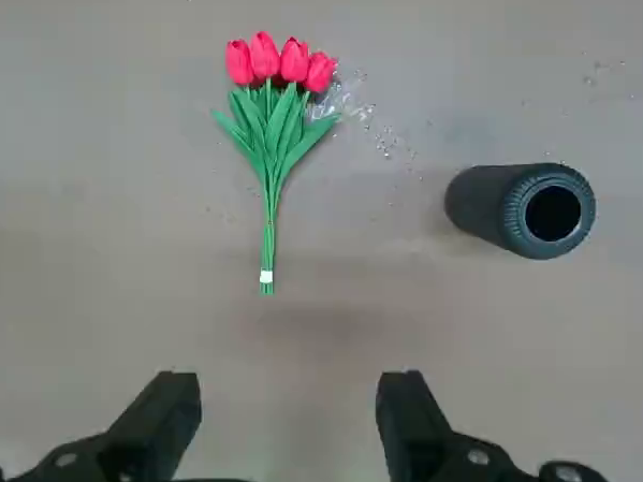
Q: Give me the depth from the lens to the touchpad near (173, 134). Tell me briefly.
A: I can't see the touchpad here.
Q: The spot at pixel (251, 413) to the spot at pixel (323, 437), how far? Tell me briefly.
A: Around 11.9 centimetres.
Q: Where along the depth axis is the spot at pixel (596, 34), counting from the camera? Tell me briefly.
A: I'd say 54.6 centimetres.
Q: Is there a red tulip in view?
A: Yes
